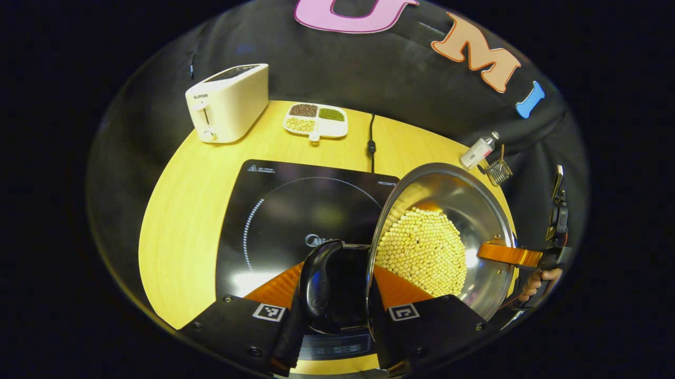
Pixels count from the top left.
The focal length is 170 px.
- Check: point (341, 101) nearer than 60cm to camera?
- yes
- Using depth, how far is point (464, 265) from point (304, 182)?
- approx. 27.5cm
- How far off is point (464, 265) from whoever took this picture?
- approx. 17.3cm
